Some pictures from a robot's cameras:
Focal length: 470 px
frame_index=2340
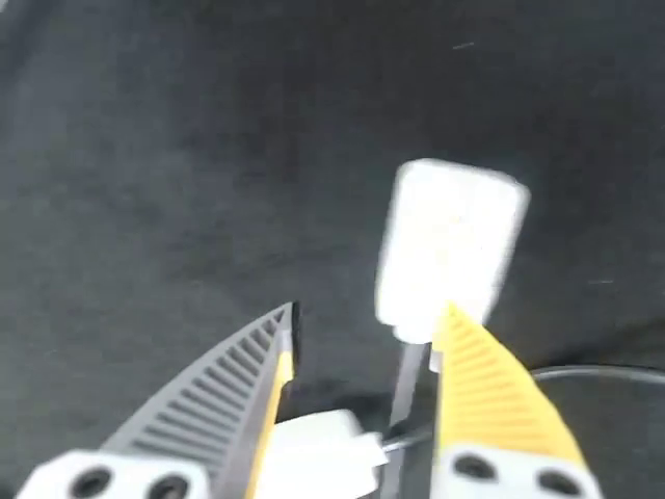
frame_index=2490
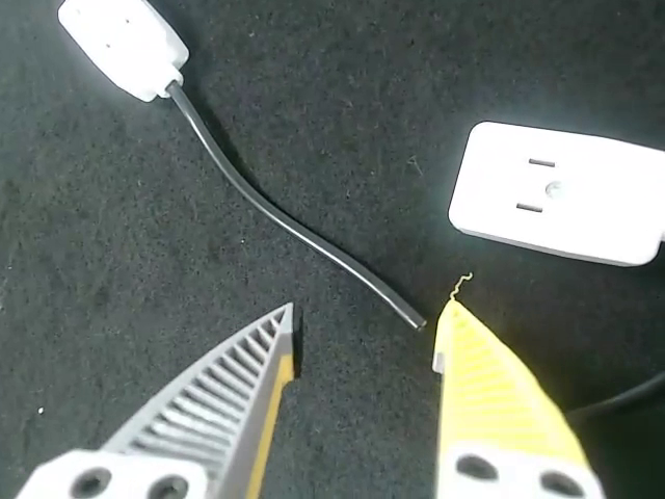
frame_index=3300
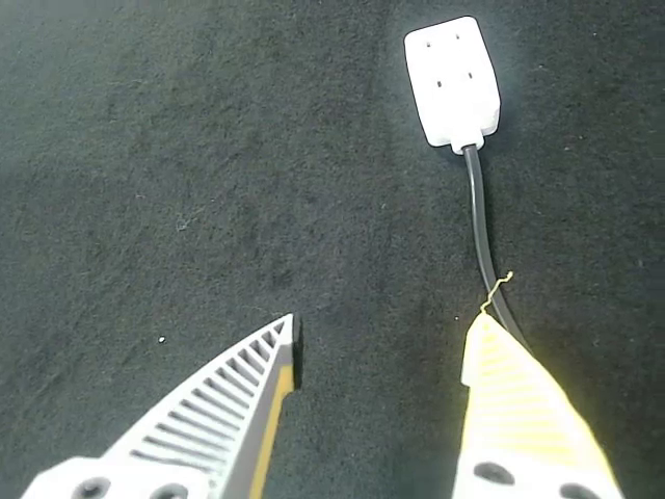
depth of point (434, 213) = 188 millimetres.
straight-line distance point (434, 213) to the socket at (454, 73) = 56 millimetres.
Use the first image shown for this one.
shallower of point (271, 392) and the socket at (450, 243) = Point (271, 392).
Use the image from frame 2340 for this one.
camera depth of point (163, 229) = 159 millimetres.
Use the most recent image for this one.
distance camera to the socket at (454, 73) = 188 millimetres.
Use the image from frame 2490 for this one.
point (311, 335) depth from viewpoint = 160 millimetres.
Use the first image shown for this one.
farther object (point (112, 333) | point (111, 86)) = Point (112, 333).
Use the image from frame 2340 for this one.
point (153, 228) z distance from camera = 159 millimetres.
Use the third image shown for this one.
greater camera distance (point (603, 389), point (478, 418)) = Point (603, 389).
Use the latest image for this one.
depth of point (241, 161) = 224 millimetres.
